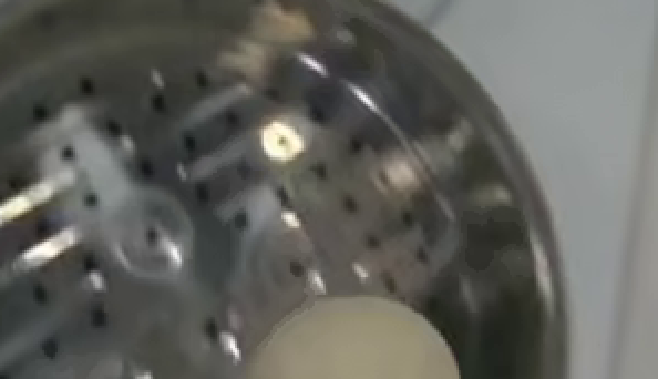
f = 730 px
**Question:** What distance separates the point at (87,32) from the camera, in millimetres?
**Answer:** 335 millimetres or so.

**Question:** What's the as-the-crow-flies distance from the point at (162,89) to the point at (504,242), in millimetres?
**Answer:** Around 177 millimetres, point to point.

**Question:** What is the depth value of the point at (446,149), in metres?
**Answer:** I'd say 0.35 metres.

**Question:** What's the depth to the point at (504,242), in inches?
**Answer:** That's 14 inches.

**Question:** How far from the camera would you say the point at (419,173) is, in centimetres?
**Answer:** I'd estimate 37 centimetres.

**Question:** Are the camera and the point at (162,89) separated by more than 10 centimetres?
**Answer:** yes

